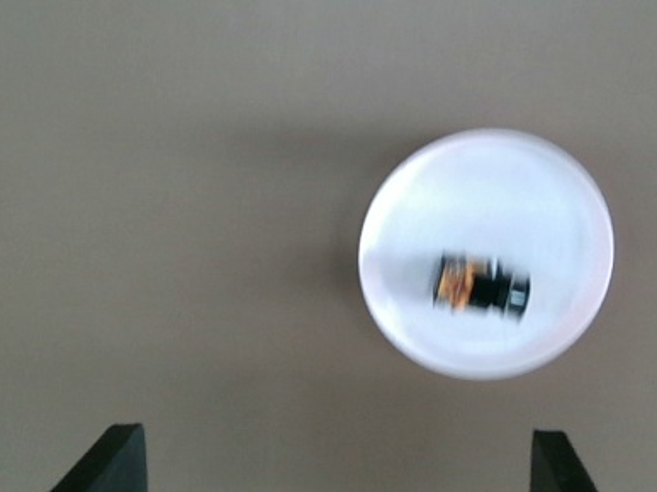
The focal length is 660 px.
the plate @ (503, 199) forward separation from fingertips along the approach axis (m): 0.328
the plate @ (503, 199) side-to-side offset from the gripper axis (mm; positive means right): +99
